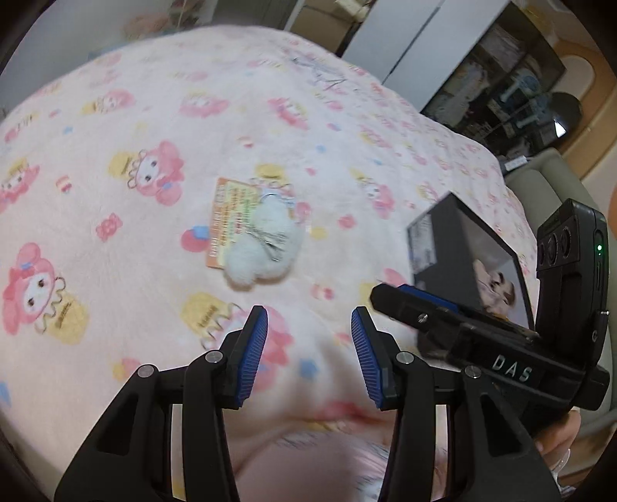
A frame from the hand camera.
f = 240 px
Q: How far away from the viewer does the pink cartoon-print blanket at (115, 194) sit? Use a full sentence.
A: Looking through the camera, the pink cartoon-print blanket at (115, 194) is about 0.189 m away.
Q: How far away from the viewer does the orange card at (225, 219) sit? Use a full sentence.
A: Looking through the camera, the orange card at (225, 219) is about 0.241 m away.
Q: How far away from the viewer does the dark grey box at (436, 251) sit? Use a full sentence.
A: Looking through the camera, the dark grey box at (436, 251) is about 0.315 m away.
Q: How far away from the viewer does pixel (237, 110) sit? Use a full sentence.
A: Looking through the camera, pixel (237, 110) is about 0.322 m away.
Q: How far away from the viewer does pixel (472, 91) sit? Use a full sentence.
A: Looking through the camera, pixel (472, 91) is about 1.206 m away.
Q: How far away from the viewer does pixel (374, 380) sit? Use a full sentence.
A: Looking through the camera, pixel (374, 380) is about 0.073 m away.
